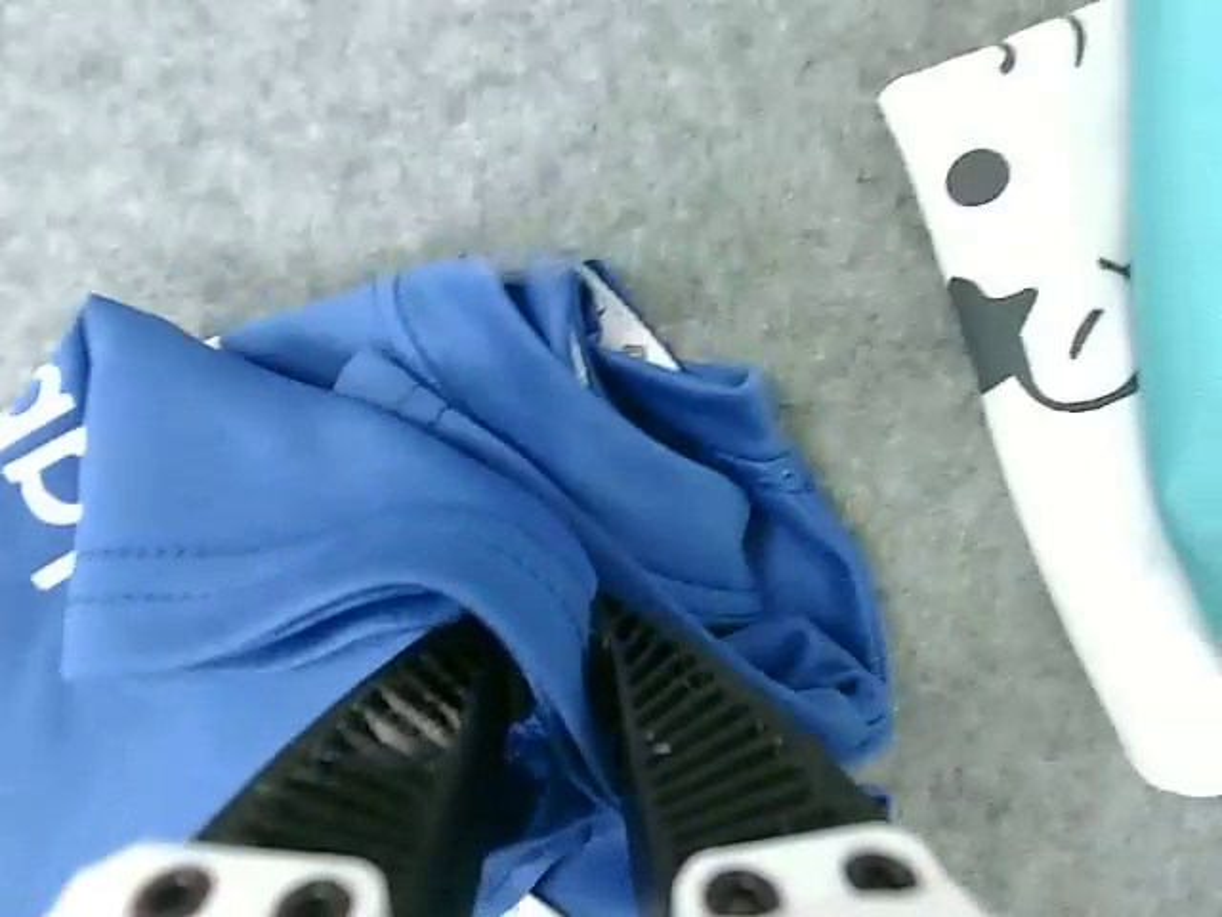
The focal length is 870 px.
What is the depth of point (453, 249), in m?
0.163
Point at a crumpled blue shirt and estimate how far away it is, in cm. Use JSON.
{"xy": [346, 518], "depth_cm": 12.2}
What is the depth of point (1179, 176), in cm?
13.8
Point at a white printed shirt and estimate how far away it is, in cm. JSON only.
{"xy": [1051, 325], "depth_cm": 15.6}
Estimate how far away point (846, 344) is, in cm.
16.8
